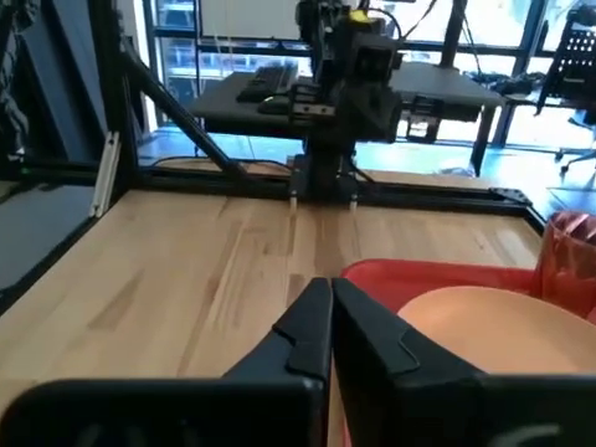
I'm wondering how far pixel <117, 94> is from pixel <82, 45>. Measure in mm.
They're about 2455 millimetres apart.
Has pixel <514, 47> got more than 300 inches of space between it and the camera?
No.
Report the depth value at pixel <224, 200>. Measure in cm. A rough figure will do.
Estimated at 73 centimetres.
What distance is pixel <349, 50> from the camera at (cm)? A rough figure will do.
47 centimetres.
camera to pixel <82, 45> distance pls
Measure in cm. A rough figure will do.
Roughly 263 centimetres from the viewpoint.
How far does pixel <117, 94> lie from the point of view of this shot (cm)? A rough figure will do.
Pixel <117, 94> sits about 66 centimetres away.
